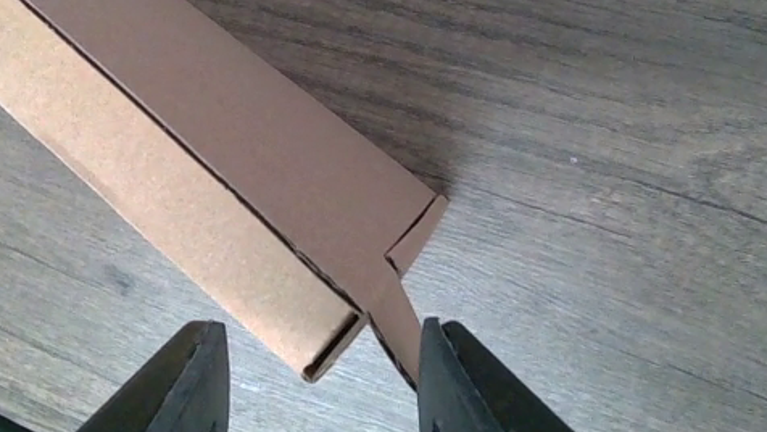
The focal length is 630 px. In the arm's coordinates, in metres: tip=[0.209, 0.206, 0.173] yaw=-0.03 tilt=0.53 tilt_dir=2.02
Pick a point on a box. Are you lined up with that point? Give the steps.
Box: at (52, 39)
Spot straight below the gripper: (354, 321)
Offset right in the image ~ -0.070 m
Offset up in the image ~ 0.056 m
Image right, in the arm's axes = (cos(yaw), sin(yaw)) = (cos(-0.03), sin(-0.03)) = (1.000, -0.030)
Image up, in the arm's axes = (-sin(yaw), cos(yaw)) = (0.030, 1.000)
Move = offset right * image right + offset up * image up = -0.070 * (1.000, -0.030) + 0.056 * (0.030, 1.000) = (-0.068, 0.058) m
Target = tip + move = (0.209, 0.206) + (-0.068, 0.058) = (0.141, 0.264) m
Distance to move = sqrt((-0.068)**2 + 0.058**2) = 0.089 m
Lined up (within 0.02 m)? 0.089 >= 0.02, so no
